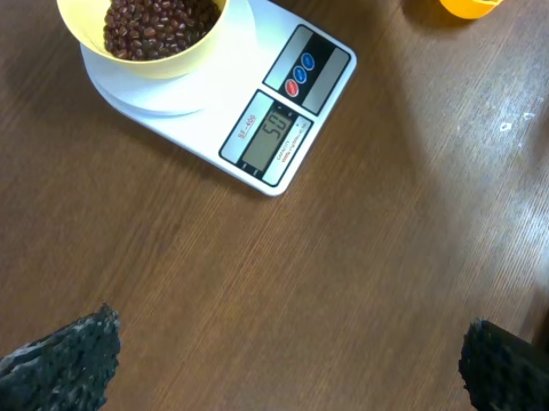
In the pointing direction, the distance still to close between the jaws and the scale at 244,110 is 24.4 cm.
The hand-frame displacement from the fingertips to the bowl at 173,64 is 8.7 cm left, 4.7 cm up and 20.8 cm forward.
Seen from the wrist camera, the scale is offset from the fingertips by 4.4 cm left.
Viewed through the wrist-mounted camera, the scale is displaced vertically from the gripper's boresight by 0.8 cm up.
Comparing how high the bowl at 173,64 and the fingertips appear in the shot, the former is higher.
